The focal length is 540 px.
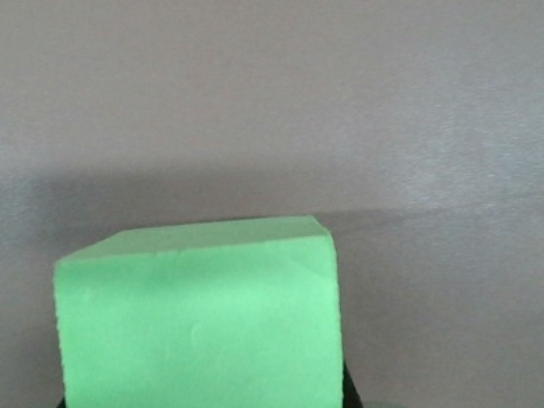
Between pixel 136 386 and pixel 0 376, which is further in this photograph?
pixel 0 376

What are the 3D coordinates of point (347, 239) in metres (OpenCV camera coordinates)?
(0.029, 0.013, 0.210)

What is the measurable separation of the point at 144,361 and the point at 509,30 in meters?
0.18

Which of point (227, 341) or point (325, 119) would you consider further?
point (325, 119)

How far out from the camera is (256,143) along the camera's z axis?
0.21 meters

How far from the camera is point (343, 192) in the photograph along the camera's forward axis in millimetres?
209

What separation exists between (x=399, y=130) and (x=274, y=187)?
52 millimetres

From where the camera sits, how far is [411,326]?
0.21 meters

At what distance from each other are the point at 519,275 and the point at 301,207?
0.280ft

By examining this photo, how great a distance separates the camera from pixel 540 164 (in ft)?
0.67

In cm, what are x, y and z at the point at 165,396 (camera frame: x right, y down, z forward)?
(-2.3, 4.1, 11.7)

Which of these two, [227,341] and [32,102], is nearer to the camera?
[227,341]

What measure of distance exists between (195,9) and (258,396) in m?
0.15

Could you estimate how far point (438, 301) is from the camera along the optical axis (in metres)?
0.21

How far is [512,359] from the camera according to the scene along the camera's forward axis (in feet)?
0.68

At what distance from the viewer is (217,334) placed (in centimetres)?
11.5

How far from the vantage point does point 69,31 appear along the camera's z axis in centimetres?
21.2

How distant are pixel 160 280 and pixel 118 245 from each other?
29 mm

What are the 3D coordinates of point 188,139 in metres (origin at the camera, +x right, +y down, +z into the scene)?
(-0.033, -0.026, 0.211)

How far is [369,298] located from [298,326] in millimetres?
100

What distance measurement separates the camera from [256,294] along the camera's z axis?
4.49 inches
